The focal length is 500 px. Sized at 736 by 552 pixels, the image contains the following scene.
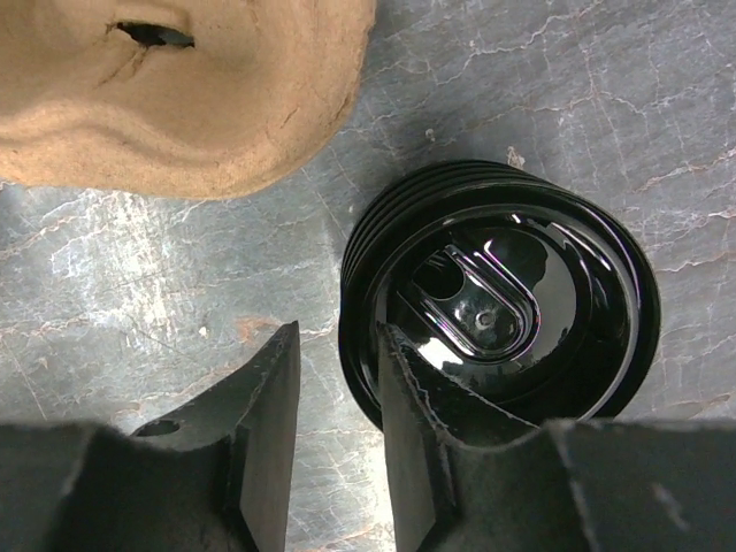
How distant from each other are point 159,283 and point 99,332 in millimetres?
37

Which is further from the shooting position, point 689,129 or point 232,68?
point 689,129

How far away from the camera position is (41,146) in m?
0.095

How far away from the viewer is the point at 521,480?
0.127ft

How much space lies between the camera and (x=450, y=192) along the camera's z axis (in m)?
0.142

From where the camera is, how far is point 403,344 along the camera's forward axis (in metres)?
0.124

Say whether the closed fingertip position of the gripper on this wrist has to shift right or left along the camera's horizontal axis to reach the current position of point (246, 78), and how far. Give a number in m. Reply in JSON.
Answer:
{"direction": "left", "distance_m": 0.020}

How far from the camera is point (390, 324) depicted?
145 mm

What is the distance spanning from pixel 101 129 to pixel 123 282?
0.116 meters

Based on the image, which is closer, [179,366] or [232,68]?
[232,68]

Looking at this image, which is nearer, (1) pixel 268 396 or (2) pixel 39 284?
(1) pixel 268 396

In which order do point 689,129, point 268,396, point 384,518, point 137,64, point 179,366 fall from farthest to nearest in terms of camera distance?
point 384,518 > point 179,366 > point 689,129 > point 137,64 > point 268,396

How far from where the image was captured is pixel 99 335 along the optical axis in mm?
206

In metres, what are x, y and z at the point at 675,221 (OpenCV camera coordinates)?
(0.126, -0.022, 0.209)

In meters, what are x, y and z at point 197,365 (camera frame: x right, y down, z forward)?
(-0.076, 0.040, 0.217)

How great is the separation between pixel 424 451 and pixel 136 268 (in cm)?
16.9

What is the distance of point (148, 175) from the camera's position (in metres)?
0.099

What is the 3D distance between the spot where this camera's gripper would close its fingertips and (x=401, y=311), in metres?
0.021

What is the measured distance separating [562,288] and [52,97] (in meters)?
0.142

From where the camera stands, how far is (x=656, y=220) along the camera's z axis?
208mm

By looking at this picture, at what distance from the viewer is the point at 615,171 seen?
0.197m

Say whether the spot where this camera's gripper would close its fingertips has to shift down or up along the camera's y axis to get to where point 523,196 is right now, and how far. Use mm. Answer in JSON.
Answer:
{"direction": "up", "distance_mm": 39}

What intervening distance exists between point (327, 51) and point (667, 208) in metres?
0.172

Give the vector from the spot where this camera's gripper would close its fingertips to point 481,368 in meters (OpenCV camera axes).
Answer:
(0.045, 0.013, 0.013)

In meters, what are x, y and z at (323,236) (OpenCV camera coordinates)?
(-0.018, -0.016, 0.197)

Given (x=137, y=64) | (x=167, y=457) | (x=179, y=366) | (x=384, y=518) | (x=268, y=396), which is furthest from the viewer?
(x=384, y=518)

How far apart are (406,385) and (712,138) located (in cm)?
17.6
